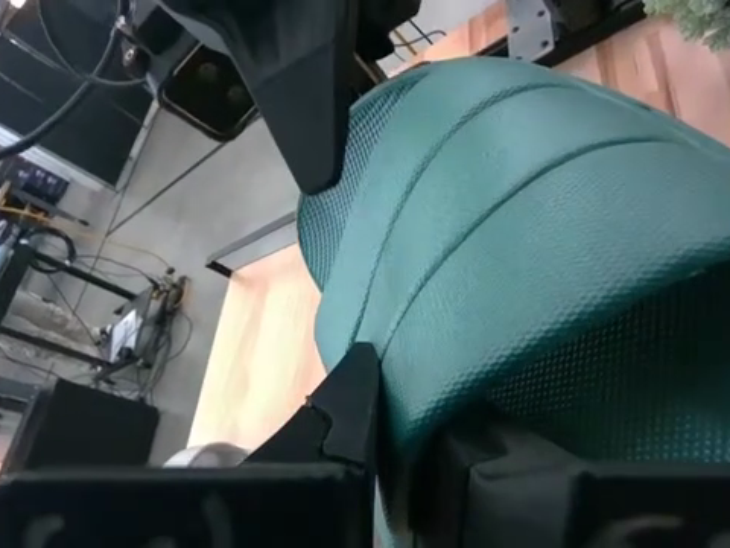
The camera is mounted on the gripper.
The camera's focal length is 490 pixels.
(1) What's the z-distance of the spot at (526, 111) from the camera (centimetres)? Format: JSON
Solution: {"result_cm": 10.1}
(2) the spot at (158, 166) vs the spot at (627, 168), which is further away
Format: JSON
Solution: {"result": "spot at (158, 166)"}
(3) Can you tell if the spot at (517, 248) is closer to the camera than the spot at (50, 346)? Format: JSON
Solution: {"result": true}
